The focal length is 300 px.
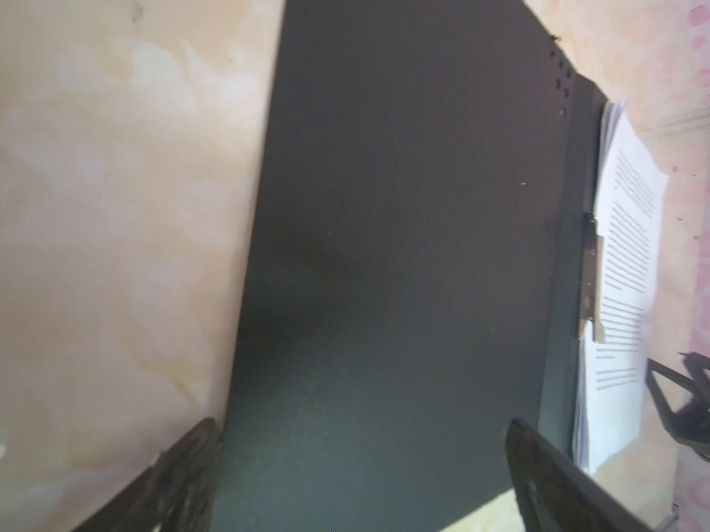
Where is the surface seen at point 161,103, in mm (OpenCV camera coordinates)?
(-58, -46, 91)

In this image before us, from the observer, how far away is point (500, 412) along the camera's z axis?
0.629ft

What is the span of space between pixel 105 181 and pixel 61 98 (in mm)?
21

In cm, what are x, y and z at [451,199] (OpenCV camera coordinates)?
(5.1, -3.3, 15.8)

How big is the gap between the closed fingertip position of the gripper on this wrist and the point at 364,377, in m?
0.04

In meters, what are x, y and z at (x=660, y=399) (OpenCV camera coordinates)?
(0.363, 0.148, 0.346)

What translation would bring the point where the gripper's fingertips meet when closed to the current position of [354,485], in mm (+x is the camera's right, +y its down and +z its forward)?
(-1, 39, 37)

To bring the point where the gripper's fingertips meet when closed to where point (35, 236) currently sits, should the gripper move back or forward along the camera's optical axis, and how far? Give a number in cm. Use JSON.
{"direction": "back", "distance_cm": 1.7}

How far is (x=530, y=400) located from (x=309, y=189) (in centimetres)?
21.1

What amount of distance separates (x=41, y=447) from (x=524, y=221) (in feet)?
0.79

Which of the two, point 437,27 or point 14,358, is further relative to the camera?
point 437,27

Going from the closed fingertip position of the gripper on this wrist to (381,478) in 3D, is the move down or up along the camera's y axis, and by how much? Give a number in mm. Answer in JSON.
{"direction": "down", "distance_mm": 42}

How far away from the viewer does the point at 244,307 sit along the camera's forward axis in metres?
0.10

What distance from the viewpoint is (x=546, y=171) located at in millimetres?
214

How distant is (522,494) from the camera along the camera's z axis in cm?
8.4

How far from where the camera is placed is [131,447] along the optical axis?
88 millimetres

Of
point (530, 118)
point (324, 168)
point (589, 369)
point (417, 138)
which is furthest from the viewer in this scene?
point (589, 369)

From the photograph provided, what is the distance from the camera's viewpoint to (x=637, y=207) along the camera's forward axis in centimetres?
32.1

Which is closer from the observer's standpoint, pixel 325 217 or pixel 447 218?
pixel 325 217

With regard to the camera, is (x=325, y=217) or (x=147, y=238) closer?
(x=147, y=238)

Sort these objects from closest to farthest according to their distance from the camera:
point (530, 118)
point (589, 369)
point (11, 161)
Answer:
point (11, 161), point (530, 118), point (589, 369)

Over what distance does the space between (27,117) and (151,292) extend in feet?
0.16

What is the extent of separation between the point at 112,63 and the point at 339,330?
0.351 feet

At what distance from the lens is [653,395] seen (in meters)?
0.35

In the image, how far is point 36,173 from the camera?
7.7cm

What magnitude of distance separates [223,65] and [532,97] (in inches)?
7.81

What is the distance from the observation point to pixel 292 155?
0.363ft
